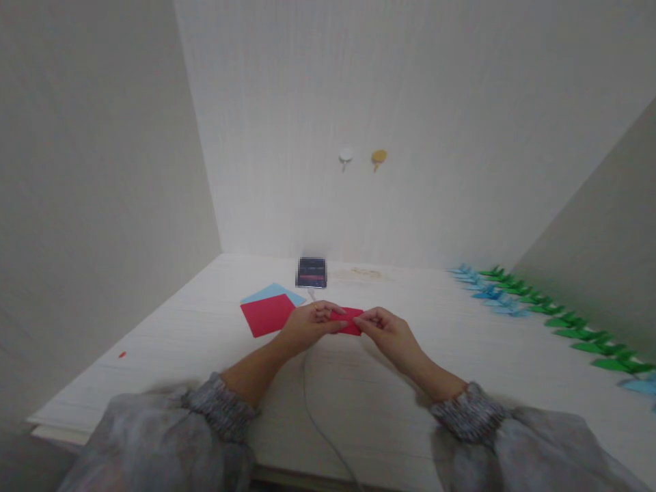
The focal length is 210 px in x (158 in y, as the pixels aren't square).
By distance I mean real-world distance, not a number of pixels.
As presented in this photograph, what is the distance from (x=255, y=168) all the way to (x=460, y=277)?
66.2 centimetres

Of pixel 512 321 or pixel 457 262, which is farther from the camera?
pixel 457 262

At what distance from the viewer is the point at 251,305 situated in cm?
43.4

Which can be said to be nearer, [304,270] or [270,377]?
[270,377]

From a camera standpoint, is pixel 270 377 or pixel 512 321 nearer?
pixel 270 377

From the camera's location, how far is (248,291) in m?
0.473

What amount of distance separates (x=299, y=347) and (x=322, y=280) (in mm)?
262

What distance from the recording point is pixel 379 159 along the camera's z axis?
483 millimetres

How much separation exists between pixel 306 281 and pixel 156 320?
1.064ft

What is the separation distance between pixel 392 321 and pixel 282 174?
0.469 meters

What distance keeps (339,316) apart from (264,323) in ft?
0.499

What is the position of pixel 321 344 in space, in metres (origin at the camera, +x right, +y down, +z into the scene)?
(-0.014, 0.216, 0.357)

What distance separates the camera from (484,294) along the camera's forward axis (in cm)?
57.9

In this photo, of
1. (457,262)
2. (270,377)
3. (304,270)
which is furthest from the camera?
(457,262)

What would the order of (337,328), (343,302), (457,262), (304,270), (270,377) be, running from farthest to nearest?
(457,262) → (304,270) → (343,302) → (337,328) → (270,377)

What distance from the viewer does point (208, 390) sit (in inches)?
8.67

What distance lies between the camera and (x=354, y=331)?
343 millimetres

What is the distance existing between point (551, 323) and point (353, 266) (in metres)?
0.416

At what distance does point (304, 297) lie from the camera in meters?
0.475

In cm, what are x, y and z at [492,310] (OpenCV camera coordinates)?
(34.7, 18.5, 52.2)

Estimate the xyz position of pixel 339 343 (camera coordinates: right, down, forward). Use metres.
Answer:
(0.017, 0.216, 0.365)

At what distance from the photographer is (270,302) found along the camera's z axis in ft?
1.466

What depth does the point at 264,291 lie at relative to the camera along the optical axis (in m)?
0.478
